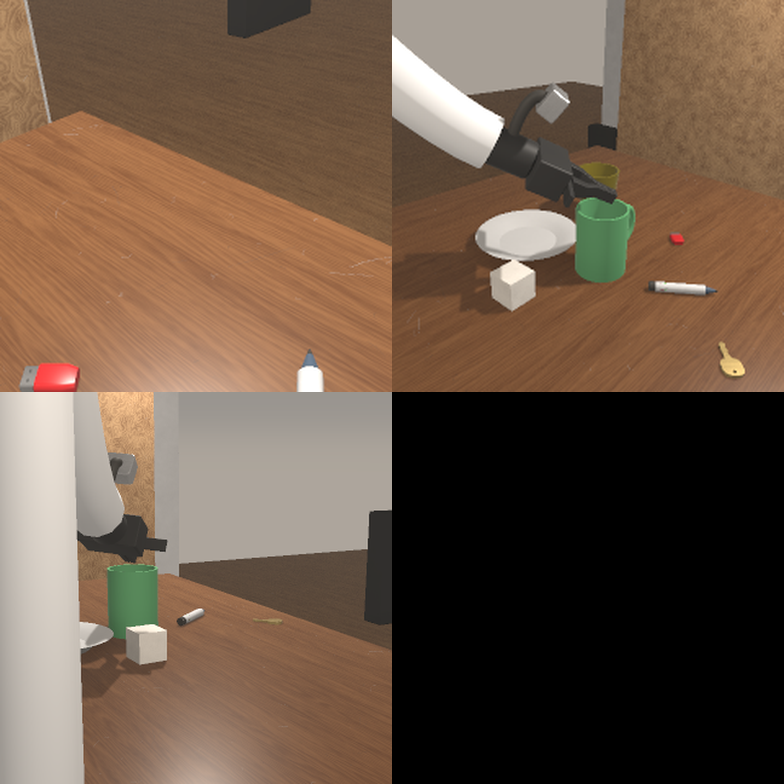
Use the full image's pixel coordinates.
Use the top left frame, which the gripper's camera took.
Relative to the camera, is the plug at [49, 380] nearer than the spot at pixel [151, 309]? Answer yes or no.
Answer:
yes
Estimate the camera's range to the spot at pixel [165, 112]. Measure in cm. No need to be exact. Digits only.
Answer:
233
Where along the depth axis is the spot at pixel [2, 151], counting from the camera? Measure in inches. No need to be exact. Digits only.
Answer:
20
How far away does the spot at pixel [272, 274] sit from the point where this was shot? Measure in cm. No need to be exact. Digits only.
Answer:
34
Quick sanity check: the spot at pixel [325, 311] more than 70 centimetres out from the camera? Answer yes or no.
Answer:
no
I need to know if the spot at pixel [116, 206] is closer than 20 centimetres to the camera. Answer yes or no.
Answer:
no
